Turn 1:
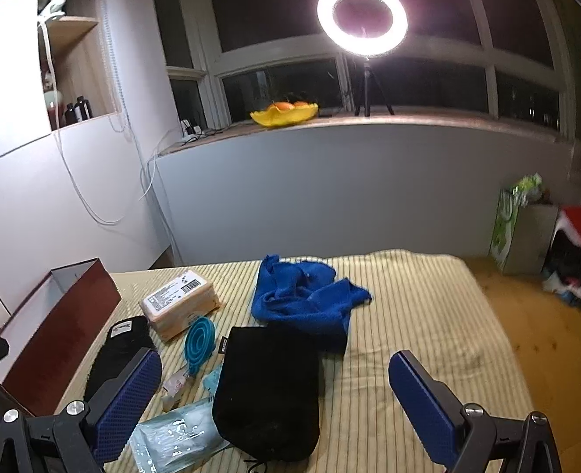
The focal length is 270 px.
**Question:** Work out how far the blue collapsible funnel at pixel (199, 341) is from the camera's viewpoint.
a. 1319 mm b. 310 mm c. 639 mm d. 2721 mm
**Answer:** b

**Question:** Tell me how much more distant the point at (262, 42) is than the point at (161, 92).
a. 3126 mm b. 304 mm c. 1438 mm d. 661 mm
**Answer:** b

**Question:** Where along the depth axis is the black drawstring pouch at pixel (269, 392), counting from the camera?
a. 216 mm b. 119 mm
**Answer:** a

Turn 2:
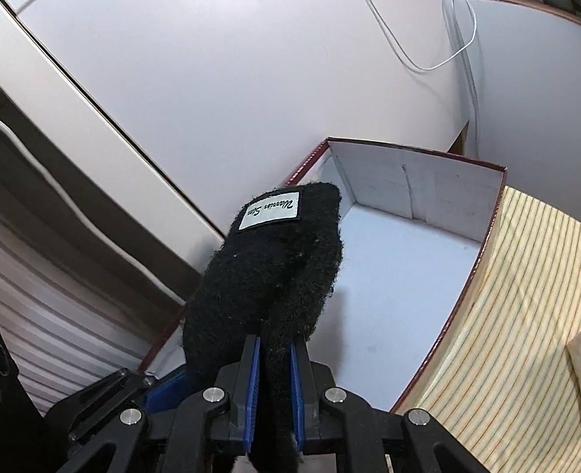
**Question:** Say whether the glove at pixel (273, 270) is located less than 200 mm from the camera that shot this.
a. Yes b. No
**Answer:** a

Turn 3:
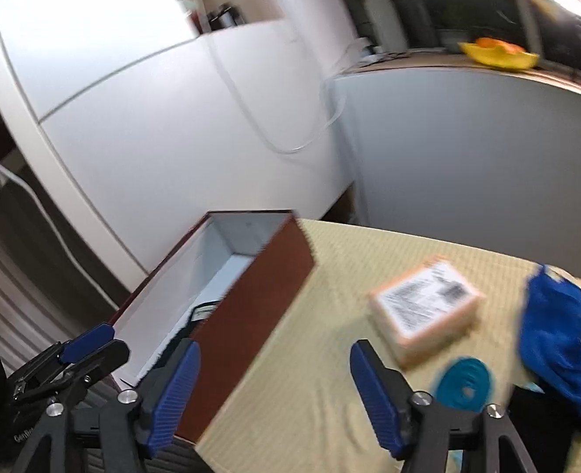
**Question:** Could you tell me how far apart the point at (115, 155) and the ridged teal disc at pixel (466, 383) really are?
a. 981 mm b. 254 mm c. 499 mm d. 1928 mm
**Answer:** c

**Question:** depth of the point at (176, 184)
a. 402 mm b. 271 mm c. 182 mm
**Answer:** a

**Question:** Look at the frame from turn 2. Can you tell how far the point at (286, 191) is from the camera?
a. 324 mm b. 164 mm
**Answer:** b

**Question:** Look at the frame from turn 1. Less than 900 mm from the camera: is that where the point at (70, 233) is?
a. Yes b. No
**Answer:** a

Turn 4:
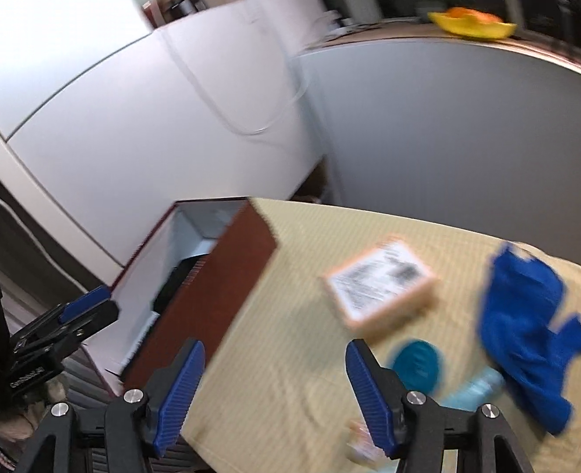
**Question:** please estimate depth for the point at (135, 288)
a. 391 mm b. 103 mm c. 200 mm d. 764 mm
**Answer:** a

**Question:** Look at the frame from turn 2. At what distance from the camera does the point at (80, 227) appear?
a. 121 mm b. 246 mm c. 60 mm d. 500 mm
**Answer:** b

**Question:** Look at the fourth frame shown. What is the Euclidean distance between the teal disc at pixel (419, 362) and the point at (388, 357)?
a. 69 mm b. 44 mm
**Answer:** b

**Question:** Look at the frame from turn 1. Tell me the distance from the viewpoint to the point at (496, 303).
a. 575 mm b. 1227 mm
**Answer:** a

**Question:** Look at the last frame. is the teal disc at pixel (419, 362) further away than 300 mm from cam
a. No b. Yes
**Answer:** a

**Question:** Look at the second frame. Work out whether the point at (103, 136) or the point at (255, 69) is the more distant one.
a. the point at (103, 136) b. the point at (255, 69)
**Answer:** b

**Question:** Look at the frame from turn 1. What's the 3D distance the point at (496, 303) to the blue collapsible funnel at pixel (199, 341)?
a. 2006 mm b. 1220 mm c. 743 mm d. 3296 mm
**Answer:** c

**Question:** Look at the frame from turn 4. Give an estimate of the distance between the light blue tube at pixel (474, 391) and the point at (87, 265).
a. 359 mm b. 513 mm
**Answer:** b

